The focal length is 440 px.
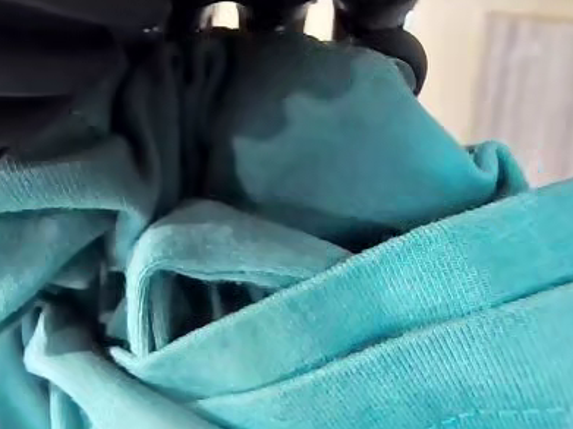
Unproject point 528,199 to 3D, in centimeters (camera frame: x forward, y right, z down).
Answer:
(6.7, 3.4, -0.2)

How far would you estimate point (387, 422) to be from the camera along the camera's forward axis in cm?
6.7

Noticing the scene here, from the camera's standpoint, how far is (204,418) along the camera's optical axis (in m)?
0.069

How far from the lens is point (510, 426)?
67 mm

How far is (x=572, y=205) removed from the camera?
0.067 meters

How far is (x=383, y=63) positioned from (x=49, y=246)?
0.068 metres

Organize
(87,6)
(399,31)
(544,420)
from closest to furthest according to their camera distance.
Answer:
(87,6) < (544,420) < (399,31)

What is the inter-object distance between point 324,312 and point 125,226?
3.3 cm

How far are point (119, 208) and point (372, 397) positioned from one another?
0.045 meters

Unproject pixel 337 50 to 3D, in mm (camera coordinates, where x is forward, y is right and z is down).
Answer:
(87, 10, -32)

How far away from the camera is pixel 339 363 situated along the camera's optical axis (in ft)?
0.213

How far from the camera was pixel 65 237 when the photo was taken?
64mm

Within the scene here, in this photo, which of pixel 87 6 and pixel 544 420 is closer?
pixel 87 6

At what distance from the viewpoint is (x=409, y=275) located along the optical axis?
0.065 meters

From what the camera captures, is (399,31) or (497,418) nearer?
(497,418)

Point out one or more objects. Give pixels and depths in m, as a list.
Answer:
- teal cloth (374,306): 0.066 m

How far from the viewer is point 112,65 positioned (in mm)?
58

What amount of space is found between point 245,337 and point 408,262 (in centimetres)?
2.6
